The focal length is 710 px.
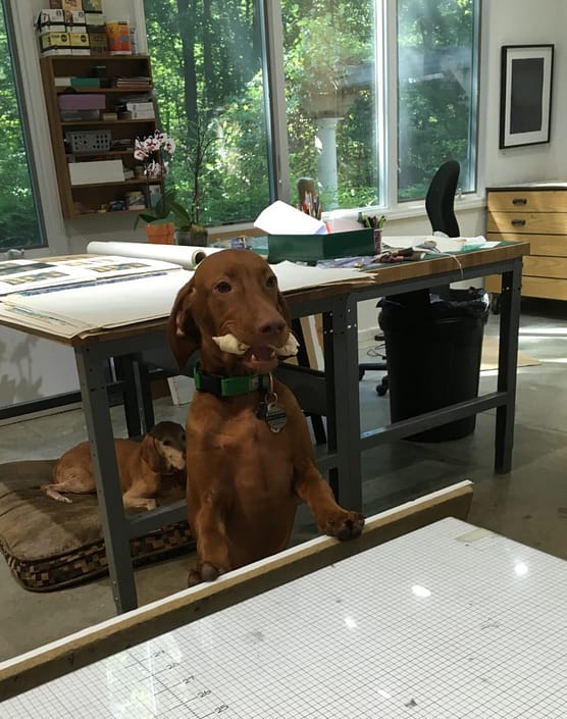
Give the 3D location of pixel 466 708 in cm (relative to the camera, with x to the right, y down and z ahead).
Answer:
(17, 32, 66)

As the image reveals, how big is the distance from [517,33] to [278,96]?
218 centimetres

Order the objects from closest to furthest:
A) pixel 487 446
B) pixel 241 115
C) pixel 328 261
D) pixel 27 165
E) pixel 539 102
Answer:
1. pixel 328 261
2. pixel 487 446
3. pixel 27 165
4. pixel 241 115
5. pixel 539 102

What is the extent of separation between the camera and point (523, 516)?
7.42 ft

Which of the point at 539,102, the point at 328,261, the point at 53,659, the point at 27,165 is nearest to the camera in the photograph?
the point at 53,659

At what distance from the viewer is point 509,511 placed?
2303 millimetres

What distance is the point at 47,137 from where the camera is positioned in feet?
11.3

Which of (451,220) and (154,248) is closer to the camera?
(154,248)

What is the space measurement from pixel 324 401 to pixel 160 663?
1453mm

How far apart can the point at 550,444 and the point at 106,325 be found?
208cm

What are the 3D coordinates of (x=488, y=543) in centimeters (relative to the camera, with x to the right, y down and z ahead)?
(28, 25, 97)

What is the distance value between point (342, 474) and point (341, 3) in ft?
11.8

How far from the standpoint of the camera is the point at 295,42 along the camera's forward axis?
170 inches

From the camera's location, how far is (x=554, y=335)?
181 inches

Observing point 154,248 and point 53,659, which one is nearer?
point 53,659

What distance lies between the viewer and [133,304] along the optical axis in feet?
5.16

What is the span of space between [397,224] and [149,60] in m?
2.09

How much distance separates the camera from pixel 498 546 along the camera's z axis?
0.97 meters

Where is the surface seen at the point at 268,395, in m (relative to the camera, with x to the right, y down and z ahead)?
(-0.03, 0.07, 1.31)

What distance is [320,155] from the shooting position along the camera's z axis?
4.61m

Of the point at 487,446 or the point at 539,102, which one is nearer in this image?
the point at 487,446

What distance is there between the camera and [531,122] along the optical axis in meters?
5.48

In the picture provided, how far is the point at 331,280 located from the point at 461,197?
3877 mm
